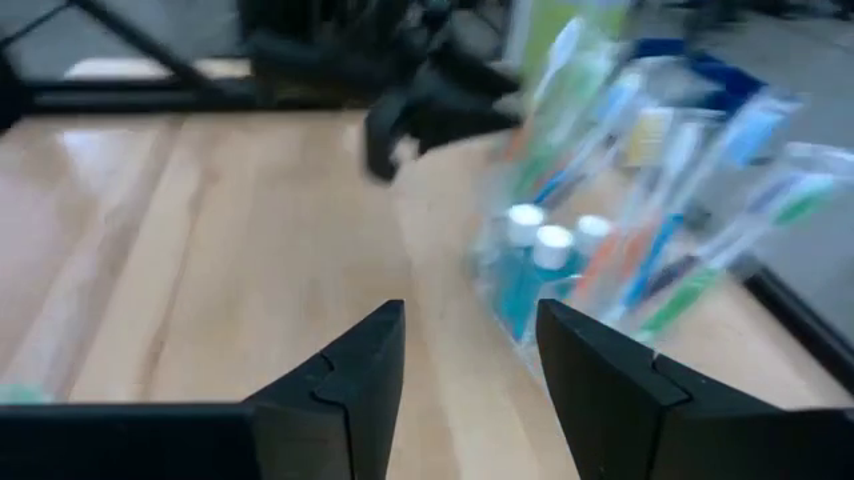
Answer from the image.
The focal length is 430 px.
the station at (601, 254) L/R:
Right.
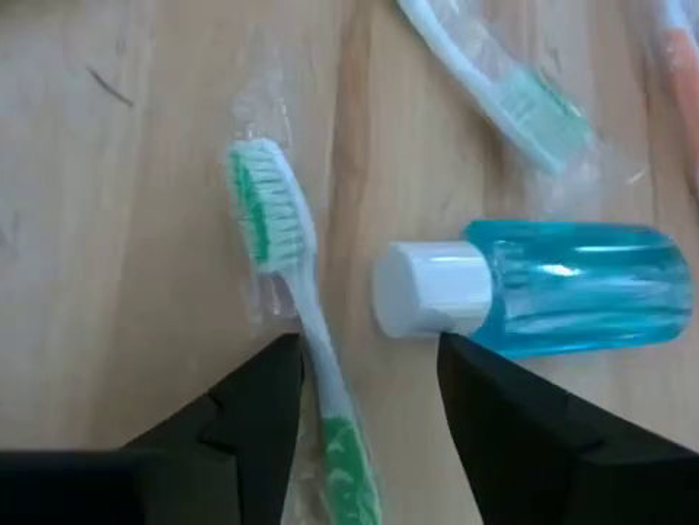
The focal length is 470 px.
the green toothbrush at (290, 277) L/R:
Left.
